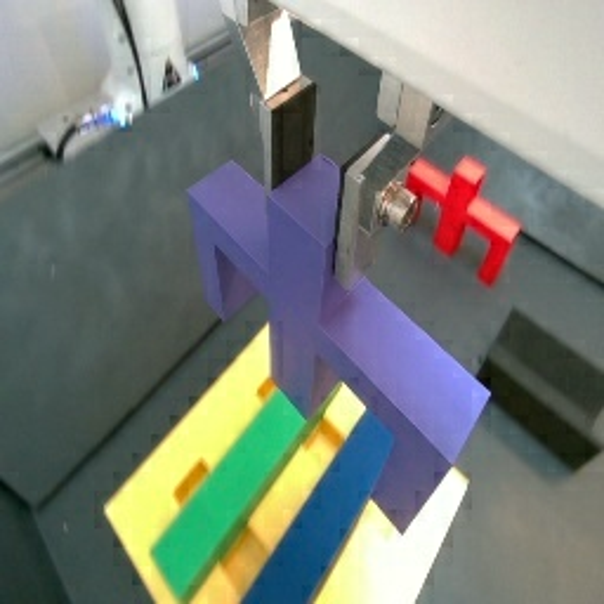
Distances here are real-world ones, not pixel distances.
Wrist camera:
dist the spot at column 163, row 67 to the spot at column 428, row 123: 21.4 inches
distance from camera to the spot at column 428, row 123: 4.0 inches
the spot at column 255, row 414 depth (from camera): 13.2 inches
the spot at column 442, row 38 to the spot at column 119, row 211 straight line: 16.1 inches
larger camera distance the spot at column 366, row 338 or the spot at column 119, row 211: the spot at column 119, row 211
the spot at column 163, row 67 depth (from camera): 21.3 inches
